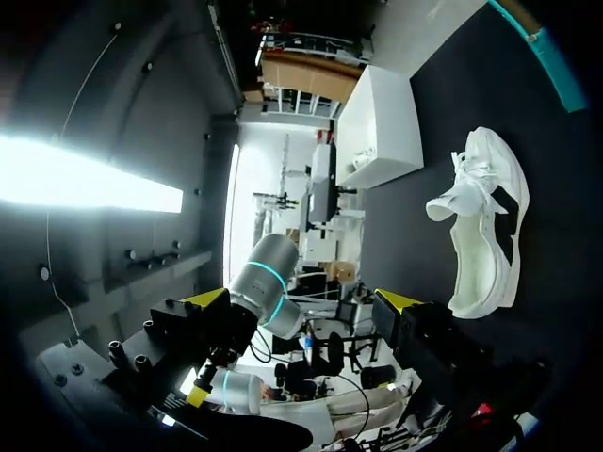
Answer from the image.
Input: Now find how far the white lid seen at (377, 127) is from the point at (215, 235). Measure in cm. A rough figure will do. Format: JSON
Output: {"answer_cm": 480}
Input: Now find how far the point at (156, 285) is from the point at (184, 282). Measure in cm. A rough figure will do. Format: JSON
Output: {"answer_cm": 133}
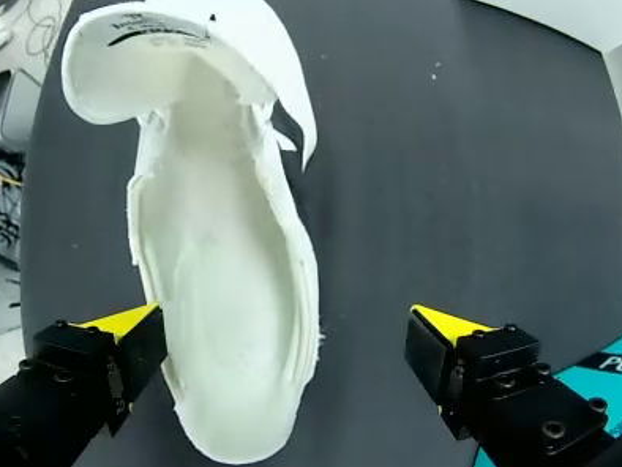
Input: Now find how far the point at (30, 186) is from the point at (401, 65). Measure in cm. A rough figure will do. Format: JSON
Output: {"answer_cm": 33}
Input: Now find how far the point at (374, 78) is from the point at (56, 199). Measure in cm. A rough figure will do. Format: JSON
Output: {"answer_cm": 27}
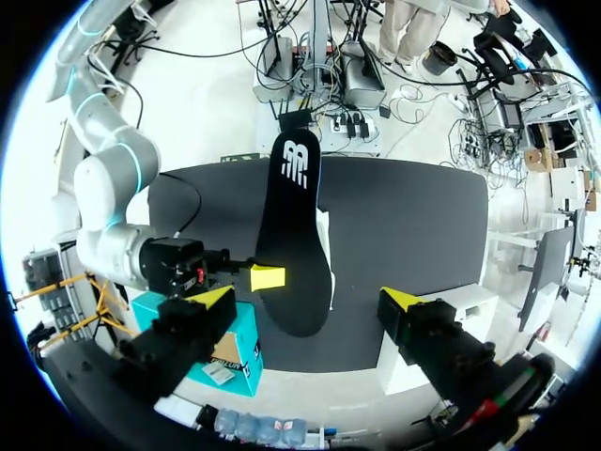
Input: Now find how far the insole seen at (296, 235) is from the point at (261, 54). Measure in cm. A rough figure will do. Format: JSON
Output: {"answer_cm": 113}
Input: Now find how far the point at (355, 220) is from the point at (366, 162). Measure in cm. A rough figure will do. Format: JSON
Output: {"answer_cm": 16}
